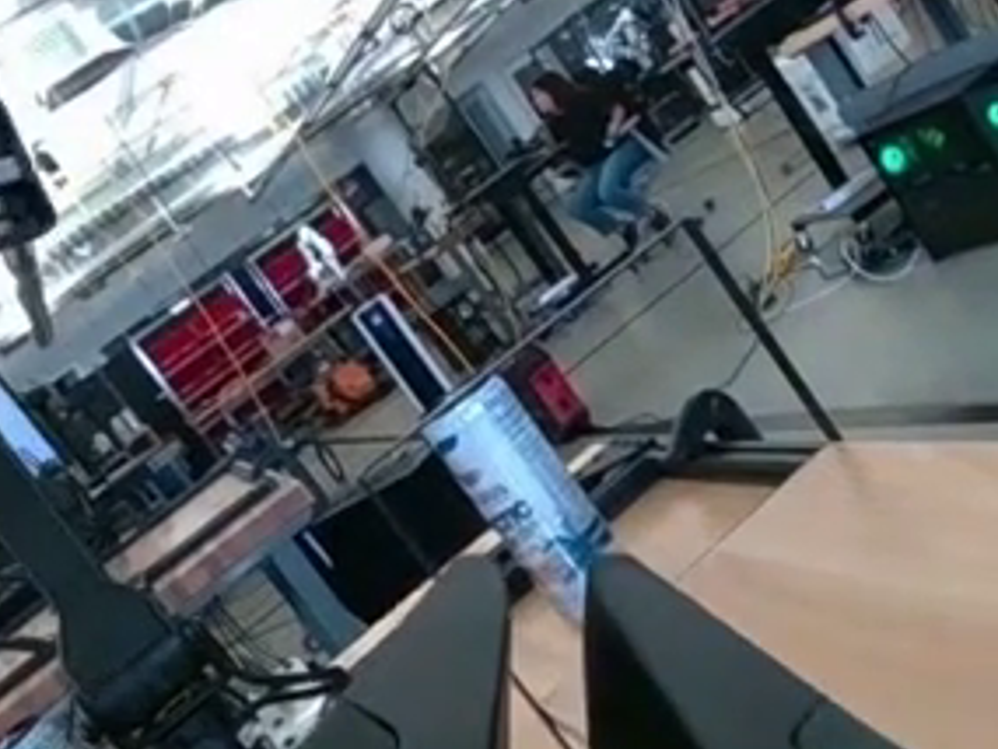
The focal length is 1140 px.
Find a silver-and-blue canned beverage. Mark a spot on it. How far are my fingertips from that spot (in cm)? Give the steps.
Where the fingertips would meet: at (559, 603), depth ≈ 10.9 cm
Silver-and-blue canned beverage: at (502, 460), depth ≈ 65.8 cm
Forward = object depth − fingertip depth = 65.8 − 10.9 = 54.9 cm
Right of the fingertips ≈ 2.0 cm
Down from the fingertips ≈ 1.1 cm
Straight-line distance = √(forward² + right² + down²) = √(54.9² + 2.0² + 1.1²) = 54.9 cm
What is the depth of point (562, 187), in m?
4.294
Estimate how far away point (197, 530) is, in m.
2.160
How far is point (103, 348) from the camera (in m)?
4.085
